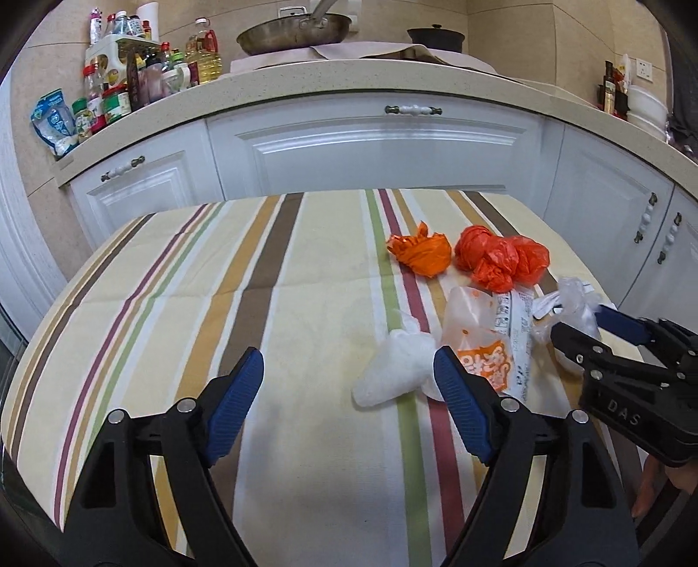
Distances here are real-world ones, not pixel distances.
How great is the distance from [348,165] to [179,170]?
13.36 inches

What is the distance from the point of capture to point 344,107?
418 millimetres

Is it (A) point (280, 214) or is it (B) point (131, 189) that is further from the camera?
(B) point (131, 189)

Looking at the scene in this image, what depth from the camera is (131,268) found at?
0.287 metres

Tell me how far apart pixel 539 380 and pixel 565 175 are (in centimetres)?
64.5

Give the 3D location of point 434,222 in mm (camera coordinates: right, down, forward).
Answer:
(104, -74, 317)

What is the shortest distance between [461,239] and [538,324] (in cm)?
10.4

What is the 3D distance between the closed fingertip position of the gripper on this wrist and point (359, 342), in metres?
0.062

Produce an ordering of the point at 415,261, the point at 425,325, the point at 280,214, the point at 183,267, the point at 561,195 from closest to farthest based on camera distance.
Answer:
the point at 425,325 < the point at 415,261 < the point at 183,267 < the point at 280,214 < the point at 561,195

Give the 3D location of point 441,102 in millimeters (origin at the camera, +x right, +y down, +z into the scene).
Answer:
(184, -362, 432)

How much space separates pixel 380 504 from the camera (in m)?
0.107

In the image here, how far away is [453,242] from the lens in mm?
282

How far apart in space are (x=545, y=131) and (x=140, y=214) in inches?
40.03

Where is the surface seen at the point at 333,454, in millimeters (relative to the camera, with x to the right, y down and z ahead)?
(-9, 99, 131)

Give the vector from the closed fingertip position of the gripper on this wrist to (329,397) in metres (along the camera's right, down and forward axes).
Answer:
(-0.013, 0.039, 0.030)

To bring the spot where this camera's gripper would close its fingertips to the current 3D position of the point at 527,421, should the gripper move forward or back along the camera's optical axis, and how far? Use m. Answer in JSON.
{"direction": "back", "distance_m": 0.070}

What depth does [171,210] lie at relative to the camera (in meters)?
0.423

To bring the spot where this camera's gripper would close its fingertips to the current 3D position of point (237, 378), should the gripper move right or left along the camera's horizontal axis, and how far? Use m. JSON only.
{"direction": "left", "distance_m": 0.041}

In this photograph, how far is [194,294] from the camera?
241mm

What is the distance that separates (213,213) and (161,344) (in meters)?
0.258

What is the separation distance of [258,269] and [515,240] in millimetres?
250

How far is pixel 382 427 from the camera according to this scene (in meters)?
0.143

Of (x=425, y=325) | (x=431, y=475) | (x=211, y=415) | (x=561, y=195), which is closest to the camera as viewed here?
(x=211, y=415)

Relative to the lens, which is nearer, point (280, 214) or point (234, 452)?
point (234, 452)

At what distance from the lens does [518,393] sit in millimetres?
125

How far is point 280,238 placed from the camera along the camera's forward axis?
0.307 metres

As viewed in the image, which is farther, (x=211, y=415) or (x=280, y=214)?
(x=280, y=214)
